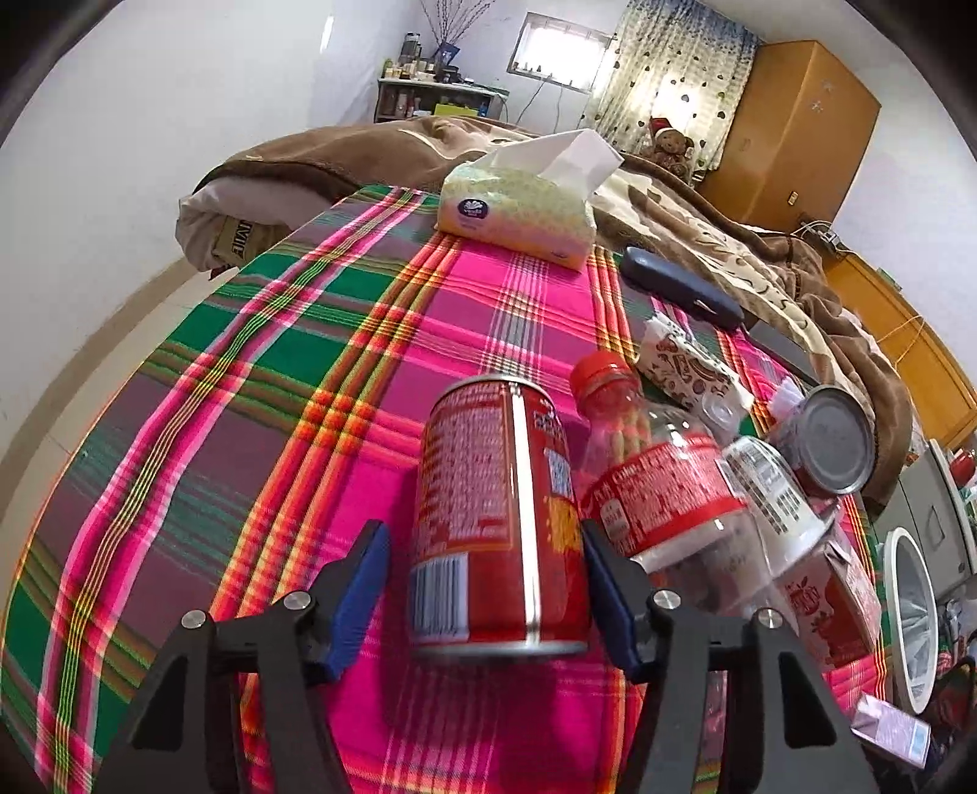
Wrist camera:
Does this frame include the tissue pack?
yes
Could you tell me the width of the red drink can?
From the image, the width of the red drink can is estimated at 4.4 cm.
